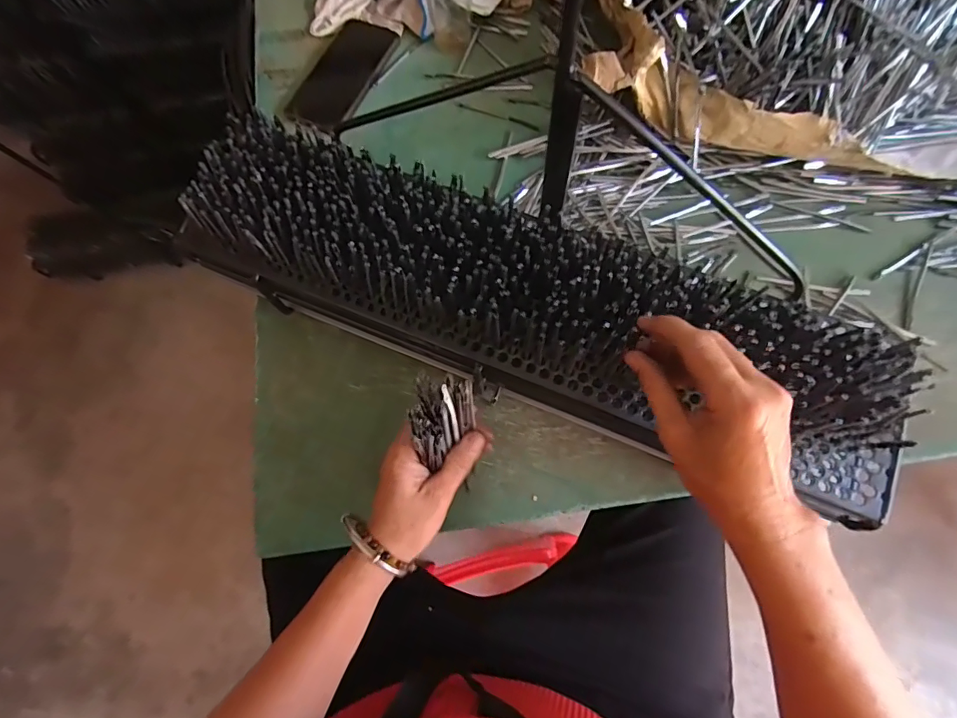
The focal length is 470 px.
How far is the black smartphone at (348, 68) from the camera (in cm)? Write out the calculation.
Edge pixels: (378, 27), (308, 123)
Physical size across the line of sight ≈ 14.5 cm
Apparent size = √((378 - 308)² + (123 - 27)²) = 119 px
Depth = focal length · physical size / apparent size = 470 · 14.5 / 119 = 57.3 cm
